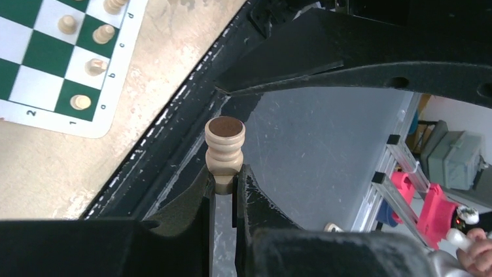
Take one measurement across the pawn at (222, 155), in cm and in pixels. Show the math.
Real size ~ 1.6 cm
Endpoints: (205, 155), (243, 155)
Size in pixels = 243 - 205 = 38 px
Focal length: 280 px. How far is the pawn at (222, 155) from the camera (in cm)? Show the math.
Depth = focal length * real size / size in pixels = 280 * 1.6 / 38 = 11.8 cm
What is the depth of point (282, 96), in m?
0.481
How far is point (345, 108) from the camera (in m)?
0.598
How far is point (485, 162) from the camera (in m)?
1.901
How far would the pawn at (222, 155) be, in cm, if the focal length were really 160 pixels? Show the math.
Depth = focal length * real size / size in pixels = 160 * 1.6 / 38 = 6.7 cm
